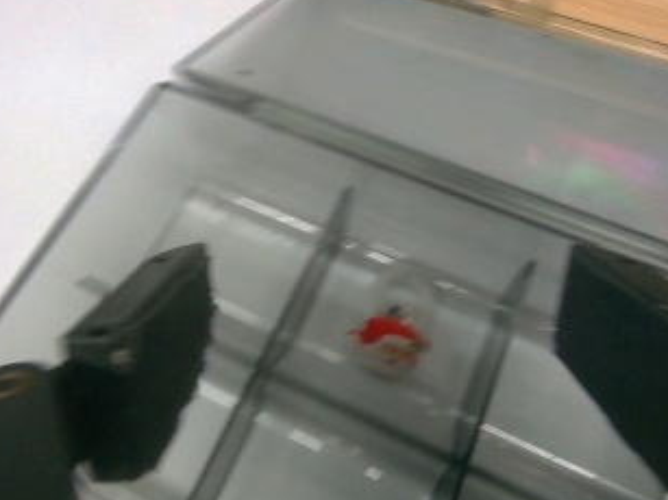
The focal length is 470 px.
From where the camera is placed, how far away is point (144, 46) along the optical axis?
0.675 ft

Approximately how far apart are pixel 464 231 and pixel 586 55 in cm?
11.4

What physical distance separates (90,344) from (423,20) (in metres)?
0.197

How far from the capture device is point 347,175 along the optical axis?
145 millimetres

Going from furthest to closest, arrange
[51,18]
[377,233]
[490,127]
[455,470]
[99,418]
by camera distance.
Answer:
[51,18]
[490,127]
[377,233]
[455,470]
[99,418]

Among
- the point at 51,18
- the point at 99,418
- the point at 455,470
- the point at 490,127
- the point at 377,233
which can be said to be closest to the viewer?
the point at 99,418

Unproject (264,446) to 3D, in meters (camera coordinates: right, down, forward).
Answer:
(-0.021, 0.059, 0.141)

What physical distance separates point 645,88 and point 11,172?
0.255m

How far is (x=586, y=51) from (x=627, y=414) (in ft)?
0.575

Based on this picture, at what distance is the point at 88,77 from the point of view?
0.201 metres

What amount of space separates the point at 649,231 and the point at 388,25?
0.133 meters

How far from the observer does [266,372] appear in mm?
147

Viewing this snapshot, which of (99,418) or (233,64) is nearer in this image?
(99,418)

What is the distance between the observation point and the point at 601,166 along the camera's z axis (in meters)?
0.177

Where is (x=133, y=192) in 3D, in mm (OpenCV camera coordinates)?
(-76, -22, 180)

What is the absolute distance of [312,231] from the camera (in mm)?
163

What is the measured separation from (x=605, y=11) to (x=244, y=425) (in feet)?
0.827

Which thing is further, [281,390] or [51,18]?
[51,18]

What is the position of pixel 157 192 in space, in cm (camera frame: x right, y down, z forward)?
(-6.7, -2.2, 17.9)

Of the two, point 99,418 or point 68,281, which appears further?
point 68,281

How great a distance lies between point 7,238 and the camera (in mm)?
175

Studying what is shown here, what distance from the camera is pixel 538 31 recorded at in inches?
7.94

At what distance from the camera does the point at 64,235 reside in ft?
0.571
